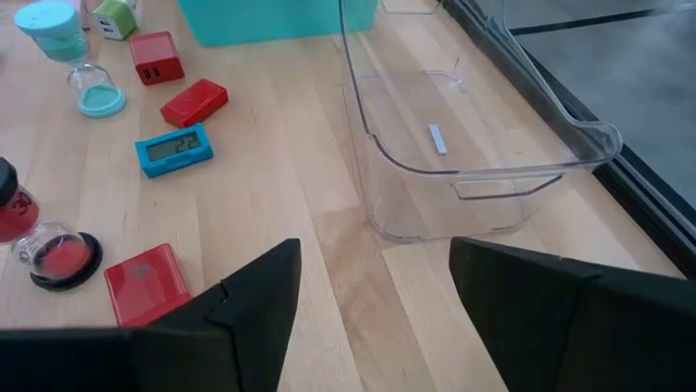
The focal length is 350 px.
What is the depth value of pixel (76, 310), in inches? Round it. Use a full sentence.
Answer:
In this image, the depth of pixel (76, 310) is roughly 10 inches.
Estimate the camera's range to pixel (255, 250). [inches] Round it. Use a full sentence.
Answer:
Along the camera's viewing axis, pixel (255, 250) is 11 inches out.
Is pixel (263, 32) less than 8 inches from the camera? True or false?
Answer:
false
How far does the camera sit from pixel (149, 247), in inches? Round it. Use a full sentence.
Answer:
The z-distance from the camera to pixel (149, 247) is 11 inches.
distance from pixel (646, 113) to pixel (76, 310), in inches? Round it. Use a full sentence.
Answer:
A string stretched from pixel (646, 113) to pixel (76, 310) would measure 91 inches.
